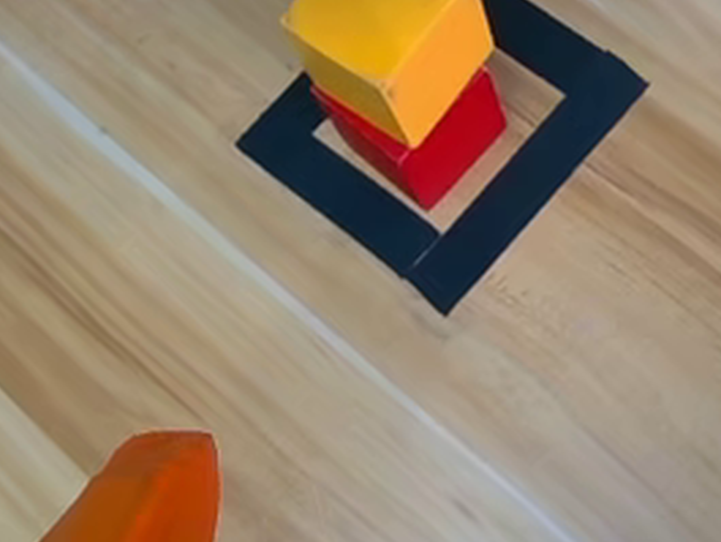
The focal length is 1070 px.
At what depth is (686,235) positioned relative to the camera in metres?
0.333

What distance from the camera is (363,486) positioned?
33.8 centimetres

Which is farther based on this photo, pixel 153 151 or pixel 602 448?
pixel 153 151

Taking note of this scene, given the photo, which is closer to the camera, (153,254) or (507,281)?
(507,281)

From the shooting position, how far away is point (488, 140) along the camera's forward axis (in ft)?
1.171

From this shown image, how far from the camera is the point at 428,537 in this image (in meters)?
0.327

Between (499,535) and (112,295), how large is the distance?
0.161 meters

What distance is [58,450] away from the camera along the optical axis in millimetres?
373

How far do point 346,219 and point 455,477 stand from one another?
0.317 ft

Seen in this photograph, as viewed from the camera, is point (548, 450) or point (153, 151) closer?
point (548, 450)

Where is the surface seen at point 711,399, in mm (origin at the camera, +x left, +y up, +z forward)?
(-107, -39, 315)

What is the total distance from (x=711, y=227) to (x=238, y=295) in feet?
0.521

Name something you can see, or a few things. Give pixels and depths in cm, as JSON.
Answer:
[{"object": "red cube", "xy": [431, 145], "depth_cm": 33.0}, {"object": "yellow cube", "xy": [390, 23], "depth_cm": 29.4}]

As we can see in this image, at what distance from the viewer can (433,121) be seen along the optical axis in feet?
1.043

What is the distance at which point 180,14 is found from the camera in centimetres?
41.5

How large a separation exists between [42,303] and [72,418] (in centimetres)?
4.4

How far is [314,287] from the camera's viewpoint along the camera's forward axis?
14.36 inches

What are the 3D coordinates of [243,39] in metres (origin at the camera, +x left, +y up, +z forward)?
(0.041, 0.082, 0.404)
